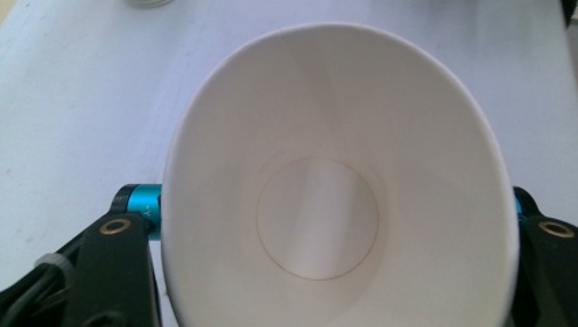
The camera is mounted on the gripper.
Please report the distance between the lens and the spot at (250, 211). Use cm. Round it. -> roughly 11 centimeters
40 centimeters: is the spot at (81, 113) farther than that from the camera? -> no
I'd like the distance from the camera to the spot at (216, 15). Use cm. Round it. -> roughly 27 centimeters
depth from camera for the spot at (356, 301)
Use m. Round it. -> roughly 0.10 meters
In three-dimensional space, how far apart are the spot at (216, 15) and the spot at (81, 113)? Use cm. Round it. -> roughly 14 centimeters
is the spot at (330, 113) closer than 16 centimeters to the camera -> yes
